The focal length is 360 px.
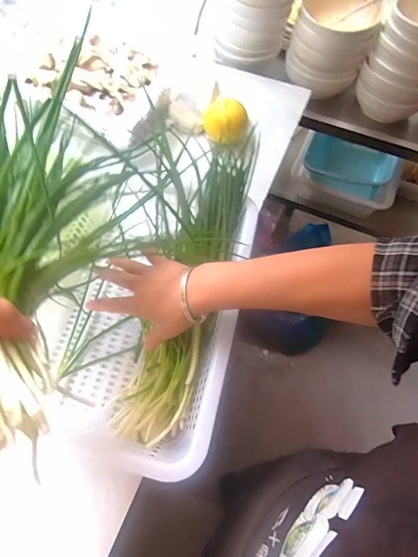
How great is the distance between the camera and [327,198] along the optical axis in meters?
1.079

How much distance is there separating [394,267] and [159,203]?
1.105 ft

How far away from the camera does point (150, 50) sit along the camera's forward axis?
868 millimetres

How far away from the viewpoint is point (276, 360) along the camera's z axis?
4.398 ft

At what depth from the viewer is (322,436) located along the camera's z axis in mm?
1180

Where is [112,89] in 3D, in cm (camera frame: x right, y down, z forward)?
(-17.7, -34.6, 66.1)

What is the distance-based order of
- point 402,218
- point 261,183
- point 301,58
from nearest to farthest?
1. point 261,183
2. point 301,58
3. point 402,218

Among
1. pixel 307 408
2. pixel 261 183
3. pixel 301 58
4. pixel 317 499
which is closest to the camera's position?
pixel 317 499

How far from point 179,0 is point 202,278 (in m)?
0.778

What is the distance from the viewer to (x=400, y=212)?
1121 millimetres

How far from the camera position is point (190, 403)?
0.449 meters

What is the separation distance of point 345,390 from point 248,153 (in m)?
1.059

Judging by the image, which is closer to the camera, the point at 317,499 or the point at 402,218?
the point at 317,499

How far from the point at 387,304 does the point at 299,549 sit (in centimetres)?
20.0

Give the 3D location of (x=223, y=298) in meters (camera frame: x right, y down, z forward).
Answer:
(0.015, 0.021, 0.365)

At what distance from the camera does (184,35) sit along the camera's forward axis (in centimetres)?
84.6

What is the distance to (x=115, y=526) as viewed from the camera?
0.431m

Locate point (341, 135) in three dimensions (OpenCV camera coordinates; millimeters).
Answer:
(325, -351, 883)

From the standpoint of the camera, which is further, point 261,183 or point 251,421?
point 251,421

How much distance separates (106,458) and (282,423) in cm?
96.7

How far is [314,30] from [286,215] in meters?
0.613

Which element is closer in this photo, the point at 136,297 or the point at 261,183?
the point at 136,297

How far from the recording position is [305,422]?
121.5 cm
